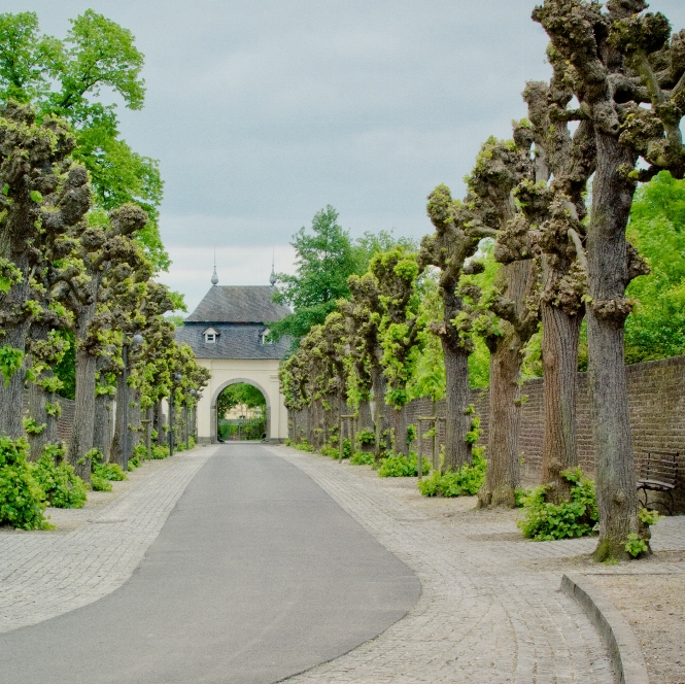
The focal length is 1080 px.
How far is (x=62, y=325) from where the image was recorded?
64.5 ft

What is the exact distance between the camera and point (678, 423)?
56.0ft

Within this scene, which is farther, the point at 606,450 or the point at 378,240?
the point at 378,240

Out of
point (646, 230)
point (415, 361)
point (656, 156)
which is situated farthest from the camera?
point (646, 230)

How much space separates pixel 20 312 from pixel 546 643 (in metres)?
11.3

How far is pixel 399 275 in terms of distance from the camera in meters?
31.8

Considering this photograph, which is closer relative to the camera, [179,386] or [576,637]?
[576,637]

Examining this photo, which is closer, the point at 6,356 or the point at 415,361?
the point at 6,356

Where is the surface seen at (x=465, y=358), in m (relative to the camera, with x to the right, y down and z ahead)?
(2.58, 0.36, 22.67)

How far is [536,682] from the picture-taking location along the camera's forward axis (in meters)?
6.27

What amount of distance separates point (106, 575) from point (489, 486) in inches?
342

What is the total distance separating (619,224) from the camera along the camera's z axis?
459 inches

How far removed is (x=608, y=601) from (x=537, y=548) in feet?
16.8

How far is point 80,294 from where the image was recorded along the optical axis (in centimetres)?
2268

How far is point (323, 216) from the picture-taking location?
6836cm

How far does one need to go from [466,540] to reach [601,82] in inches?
249

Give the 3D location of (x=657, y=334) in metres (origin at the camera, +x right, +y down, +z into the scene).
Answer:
(9.53, -0.23, 32.57)

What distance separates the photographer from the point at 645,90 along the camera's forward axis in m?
12.2

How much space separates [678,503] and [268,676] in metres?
12.0

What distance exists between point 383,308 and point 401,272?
166 centimetres

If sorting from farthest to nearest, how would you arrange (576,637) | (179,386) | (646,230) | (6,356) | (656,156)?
(179,386), (646,230), (6,356), (656,156), (576,637)

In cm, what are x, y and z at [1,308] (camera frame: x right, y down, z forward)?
(-527, -52, 1665)

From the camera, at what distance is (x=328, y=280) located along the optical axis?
67.2m
